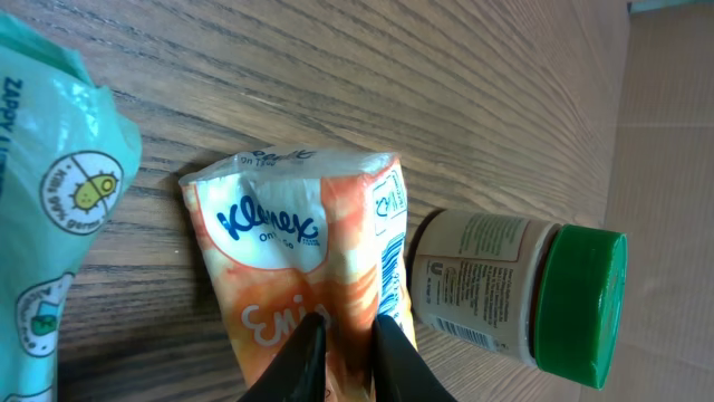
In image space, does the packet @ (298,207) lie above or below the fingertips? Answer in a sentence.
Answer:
The packet @ (298,207) appears above the fingertips in the image.
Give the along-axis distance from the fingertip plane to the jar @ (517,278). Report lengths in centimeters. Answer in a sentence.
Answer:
Along where the gripper points, the separation between its tips and the jar @ (517,278) is 5.0 centimeters.
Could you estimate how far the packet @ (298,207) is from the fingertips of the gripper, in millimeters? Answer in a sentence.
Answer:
The gap from the gripper tips to the packet @ (298,207) is around 37 millimeters.
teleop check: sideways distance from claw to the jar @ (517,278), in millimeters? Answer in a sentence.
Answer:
To be in line with the jar @ (517,278), the fingertips should slide 67 millimeters to the right.
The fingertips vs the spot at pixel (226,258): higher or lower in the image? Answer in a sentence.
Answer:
The fingertips are lower in the image.
